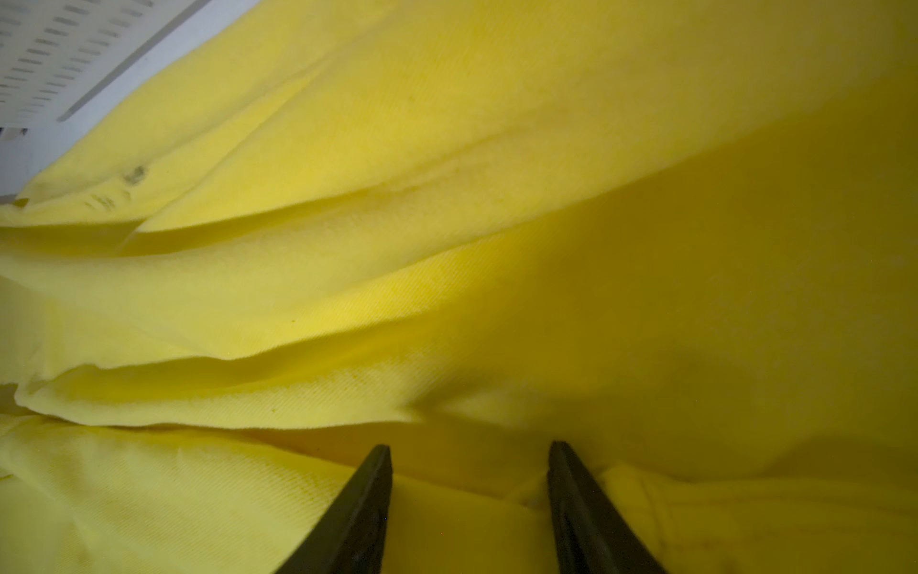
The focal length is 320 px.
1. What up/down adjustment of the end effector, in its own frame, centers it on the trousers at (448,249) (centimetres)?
5.1 centimetres up
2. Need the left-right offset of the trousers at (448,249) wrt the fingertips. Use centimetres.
0.4 centimetres left
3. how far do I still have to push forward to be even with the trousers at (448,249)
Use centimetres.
2.9 centimetres
